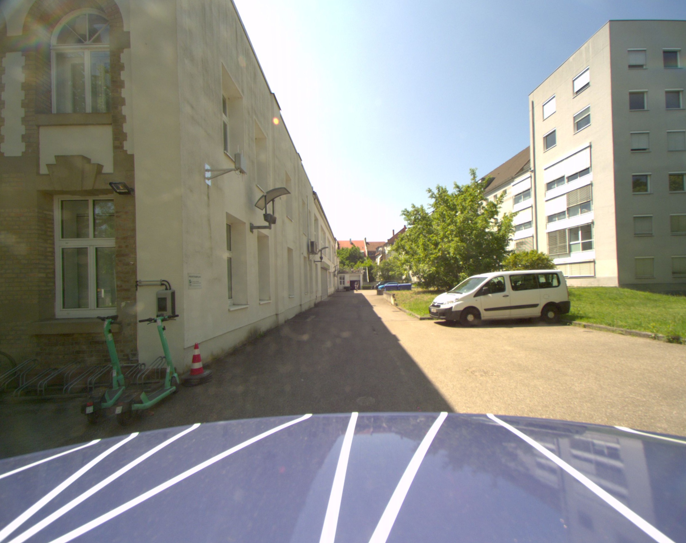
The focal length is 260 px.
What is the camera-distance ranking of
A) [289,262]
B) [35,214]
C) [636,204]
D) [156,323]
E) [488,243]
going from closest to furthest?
[156,323], [35,214], [289,262], [488,243], [636,204]

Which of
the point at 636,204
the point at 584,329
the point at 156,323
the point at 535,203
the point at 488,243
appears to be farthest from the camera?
the point at 535,203

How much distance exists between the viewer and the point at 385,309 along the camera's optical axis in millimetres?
16548

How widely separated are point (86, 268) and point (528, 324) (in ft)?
41.8

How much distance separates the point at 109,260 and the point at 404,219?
18.8 metres

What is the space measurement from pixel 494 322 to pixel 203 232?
9.06 m

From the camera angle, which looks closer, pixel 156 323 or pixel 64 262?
pixel 156 323

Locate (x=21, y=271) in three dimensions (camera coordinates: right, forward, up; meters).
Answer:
(-5.47, 4.77, -0.01)

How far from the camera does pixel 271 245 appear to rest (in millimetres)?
9781

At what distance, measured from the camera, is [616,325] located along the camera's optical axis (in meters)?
7.22

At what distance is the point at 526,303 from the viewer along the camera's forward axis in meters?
8.79

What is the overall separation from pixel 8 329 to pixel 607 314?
16998 millimetres

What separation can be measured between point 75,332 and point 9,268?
159 cm

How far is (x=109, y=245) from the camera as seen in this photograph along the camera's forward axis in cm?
475

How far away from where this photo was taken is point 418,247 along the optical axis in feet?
66.4

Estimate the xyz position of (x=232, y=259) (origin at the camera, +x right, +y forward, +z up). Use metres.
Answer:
(-2.99, 7.31, 0.32)

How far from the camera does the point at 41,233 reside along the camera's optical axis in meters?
4.95

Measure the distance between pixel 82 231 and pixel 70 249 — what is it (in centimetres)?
39

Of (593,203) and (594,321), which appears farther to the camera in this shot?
(593,203)

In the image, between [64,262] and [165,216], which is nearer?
[165,216]

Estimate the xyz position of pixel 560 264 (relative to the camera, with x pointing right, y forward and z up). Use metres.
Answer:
(19.70, 22.98, 0.59)

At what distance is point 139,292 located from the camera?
4570mm

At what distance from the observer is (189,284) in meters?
4.86
